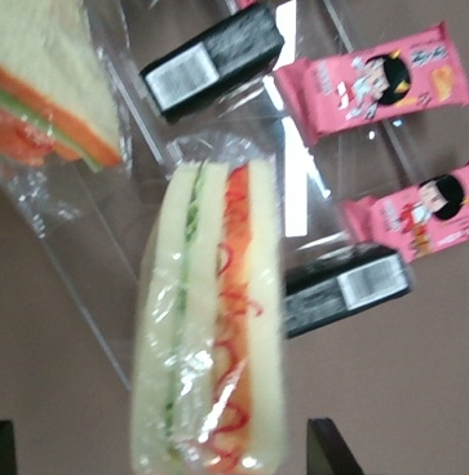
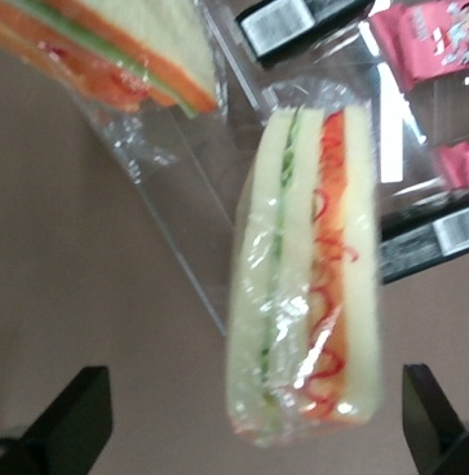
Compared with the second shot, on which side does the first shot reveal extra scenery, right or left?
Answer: Right
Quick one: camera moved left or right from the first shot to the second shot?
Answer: Left
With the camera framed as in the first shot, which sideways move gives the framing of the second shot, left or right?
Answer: Left
